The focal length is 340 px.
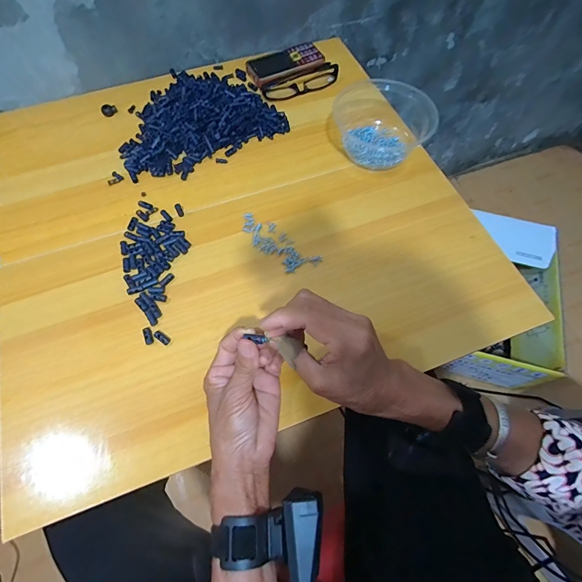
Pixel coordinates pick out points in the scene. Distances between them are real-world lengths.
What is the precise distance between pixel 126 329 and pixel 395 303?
311 mm

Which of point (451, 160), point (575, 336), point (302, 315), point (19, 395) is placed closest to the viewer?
point (302, 315)

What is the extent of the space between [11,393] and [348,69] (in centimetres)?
66.6

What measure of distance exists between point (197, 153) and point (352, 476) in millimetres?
497

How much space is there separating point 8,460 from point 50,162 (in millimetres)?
403

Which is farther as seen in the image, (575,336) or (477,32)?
(575,336)

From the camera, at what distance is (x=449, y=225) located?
0.44 m

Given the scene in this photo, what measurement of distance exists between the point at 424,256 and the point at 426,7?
54.6cm

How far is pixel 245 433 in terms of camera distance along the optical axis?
0.29 m

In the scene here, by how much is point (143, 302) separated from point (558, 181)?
4.344 ft

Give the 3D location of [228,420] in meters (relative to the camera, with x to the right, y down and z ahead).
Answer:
(-0.055, 0.112, 0.289)

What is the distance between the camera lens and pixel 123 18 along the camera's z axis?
49.9cm

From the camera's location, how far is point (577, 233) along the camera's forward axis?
1.08m

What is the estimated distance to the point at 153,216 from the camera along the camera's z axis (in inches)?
17.52

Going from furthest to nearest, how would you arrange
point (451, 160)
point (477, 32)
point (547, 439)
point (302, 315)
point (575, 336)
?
point (451, 160) → point (575, 336) → point (477, 32) → point (547, 439) → point (302, 315)

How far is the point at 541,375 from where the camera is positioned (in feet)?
2.35

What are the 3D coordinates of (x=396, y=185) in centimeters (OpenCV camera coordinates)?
(14.6, -14.7, 48.5)

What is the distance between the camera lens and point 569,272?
1.02 m

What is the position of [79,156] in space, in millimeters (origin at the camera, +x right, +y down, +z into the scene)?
(-313, -196, 497)

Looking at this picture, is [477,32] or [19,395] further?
[477,32]

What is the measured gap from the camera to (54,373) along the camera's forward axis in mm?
354

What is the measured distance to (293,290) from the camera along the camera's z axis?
40.5cm

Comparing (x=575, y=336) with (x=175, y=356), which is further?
(x=575, y=336)
